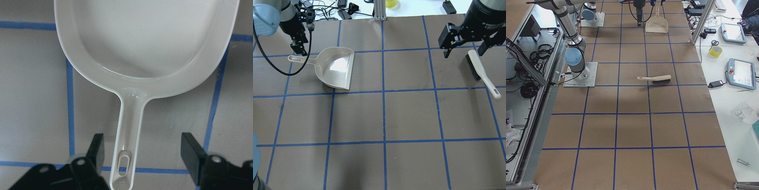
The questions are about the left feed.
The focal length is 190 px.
To aim at the pan @ (146,35), must I shift up or down in what my camera sees?
=> up
State the lateral offset of the pan @ (146,35) with respect to the gripper tips. [millimeters] No need to be exact.
=> 10 mm to the right
how far till the fingertips are even with the pan @ (146,35)
[millimeters] No need to be exact.
=> 138 mm
